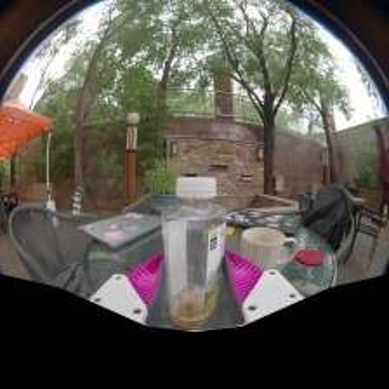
1. Estimate the camera's range to the small red-lidded container at pixel 311,259.
approximately 27 centimeters
2. What's the depth to the spot at 254,236?
approximately 31 centimeters
3. I need to know: is the white cup at pixel 268,245 over 30 centimeters from the camera?
no
4. distance from camera to the spot at 197,92?
approximately 319 centimeters
5. Compared to the spot at 320,219, how much farther from the lens is the spot at 82,169?
approximately 205 centimeters
6. Kindly provide the distance between the white cup at pixel 268,245 and the small red-lidded container at pixel 311,259.
approximately 18 centimeters
7. What distance separates the spot at 82,169 from the spot at 171,89?
approximately 282 centimeters
8. The spot at 171,89: how much farther than the spot at 129,112?
approximately 46 centimeters
